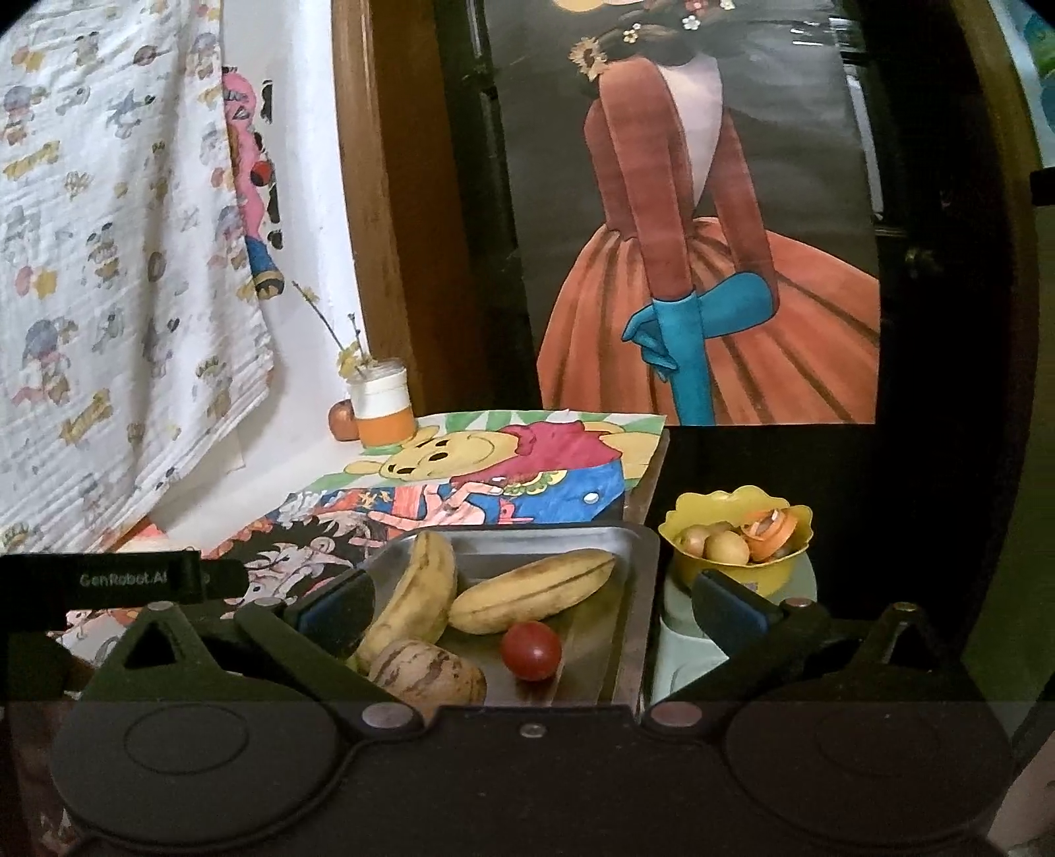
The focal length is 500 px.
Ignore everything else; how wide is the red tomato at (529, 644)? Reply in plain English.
To fit around the red tomato at (529, 644), the fingers should spread 3 cm.
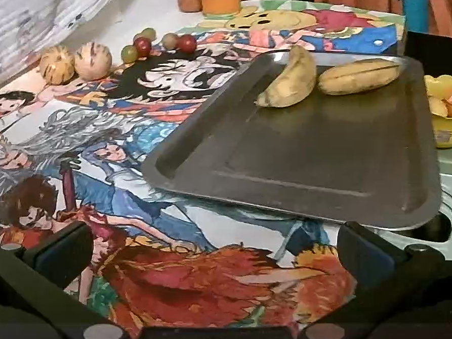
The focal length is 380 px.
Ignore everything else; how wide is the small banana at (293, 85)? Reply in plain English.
To fit around the small banana at (293, 85), the fingers should spread 3 cm.
